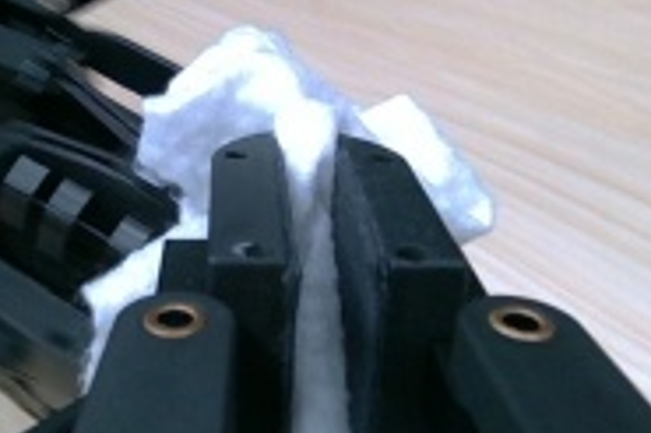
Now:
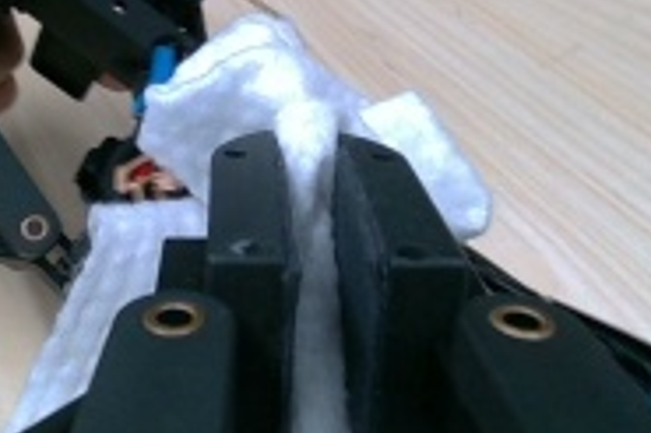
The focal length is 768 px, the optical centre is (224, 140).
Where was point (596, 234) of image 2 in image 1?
hidden
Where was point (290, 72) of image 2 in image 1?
moved
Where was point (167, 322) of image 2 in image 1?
on the gripper
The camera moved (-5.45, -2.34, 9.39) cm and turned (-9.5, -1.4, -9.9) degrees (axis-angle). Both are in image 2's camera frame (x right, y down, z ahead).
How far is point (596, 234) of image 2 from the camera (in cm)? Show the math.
Match in image 1: hidden, so can't triangulate
Estimated depth ≈ 20.3 cm
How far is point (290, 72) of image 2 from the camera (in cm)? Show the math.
Match in image 1: it moved, so can't triangulate
Estimated depth ≈ 12.5 cm
